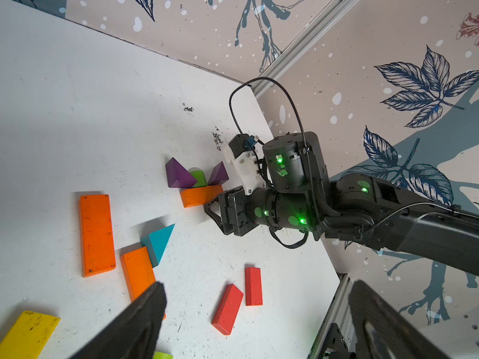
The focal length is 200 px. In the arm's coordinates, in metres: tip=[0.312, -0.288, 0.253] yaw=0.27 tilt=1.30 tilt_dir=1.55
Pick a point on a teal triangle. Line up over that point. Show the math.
Teal triangle: at (157, 242)
Where the gripper would land: (105, 330)
Gap right in the image ≈ 0.016 m
Gap up in the image ≈ 0.090 m
Image right, in the arm's axes = (cos(yaw), sin(yaw)) = (cos(0.27), sin(0.27)) = (0.964, 0.267)
Image up, in the arm's axes = (-sin(yaw), cos(yaw)) = (-0.267, 0.964)
Move = gap right * image right + gap up * image up = 0.016 * (0.964, 0.267) + 0.090 * (-0.267, 0.964) = (-0.009, 0.091) m
Target = tip + move = (0.312, -0.288) + (-0.009, 0.091) = (0.303, -0.197) m
Distance to move = sqrt((-0.009)^2 + 0.091^2) = 0.091 m
Lined up before moving (within 0.02 m)? 0.091 >= 0.02, so no
